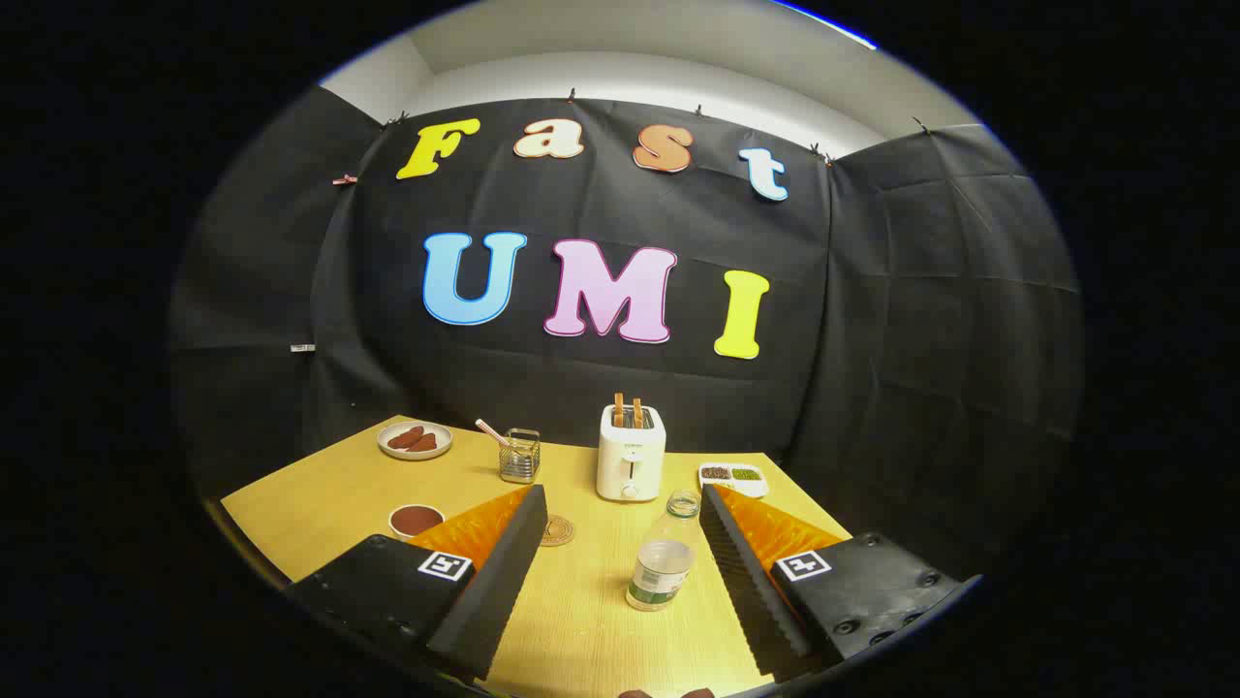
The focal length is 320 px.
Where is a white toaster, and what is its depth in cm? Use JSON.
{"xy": [631, 451], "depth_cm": 52.5}
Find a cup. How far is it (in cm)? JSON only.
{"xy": [417, 521], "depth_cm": 28.9}
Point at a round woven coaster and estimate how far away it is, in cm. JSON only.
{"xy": [556, 530], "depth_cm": 42.9}
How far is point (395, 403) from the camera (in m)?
0.841
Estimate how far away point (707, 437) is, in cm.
92.1
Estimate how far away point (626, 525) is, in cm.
47.0
